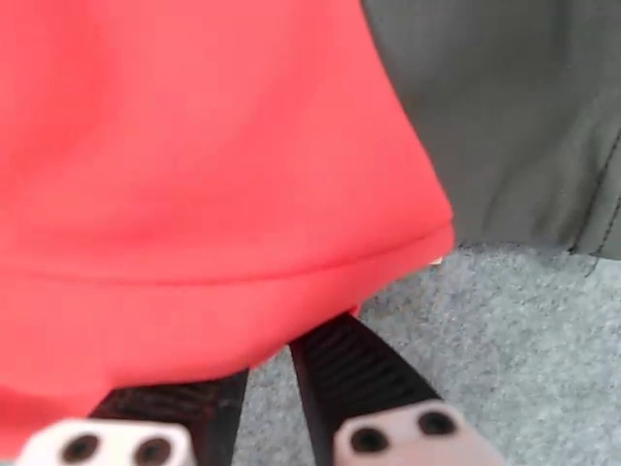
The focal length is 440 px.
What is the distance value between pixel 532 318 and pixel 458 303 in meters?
0.031

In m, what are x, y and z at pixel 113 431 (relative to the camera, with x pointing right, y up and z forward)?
(-0.032, -0.034, 0.073)

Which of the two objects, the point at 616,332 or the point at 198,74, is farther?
the point at 616,332

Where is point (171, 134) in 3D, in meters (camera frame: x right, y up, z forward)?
(-0.032, 0.022, 0.105)

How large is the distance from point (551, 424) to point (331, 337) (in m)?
0.125

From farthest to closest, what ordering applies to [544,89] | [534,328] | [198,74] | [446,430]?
[534,328] > [544,89] > [198,74] > [446,430]

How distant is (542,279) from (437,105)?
7.6 cm

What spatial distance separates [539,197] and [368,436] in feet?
0.324

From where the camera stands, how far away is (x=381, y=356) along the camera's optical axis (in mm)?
96

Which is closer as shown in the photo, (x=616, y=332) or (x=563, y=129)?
(x=563, y=129)

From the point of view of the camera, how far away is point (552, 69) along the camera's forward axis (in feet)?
0.439

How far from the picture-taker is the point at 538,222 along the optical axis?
0.457 ft

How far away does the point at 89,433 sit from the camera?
0.239 feet

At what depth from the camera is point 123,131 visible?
0.337 ft

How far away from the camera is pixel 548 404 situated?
0.559ft

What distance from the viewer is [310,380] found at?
0.093 metres

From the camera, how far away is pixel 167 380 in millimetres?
92
